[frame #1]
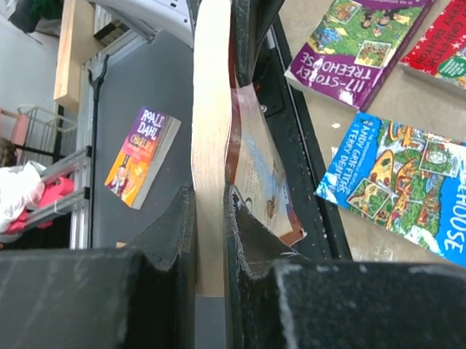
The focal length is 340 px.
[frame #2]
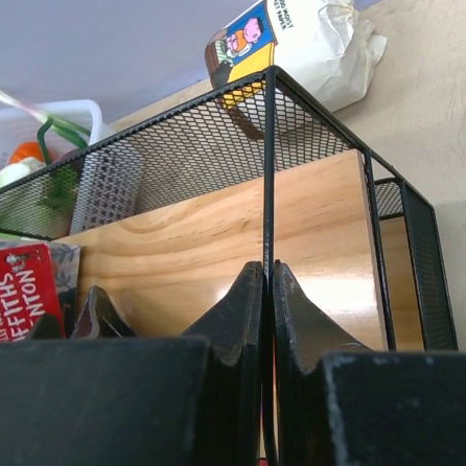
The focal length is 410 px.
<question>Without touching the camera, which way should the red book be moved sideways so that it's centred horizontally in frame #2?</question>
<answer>Right.</answer>
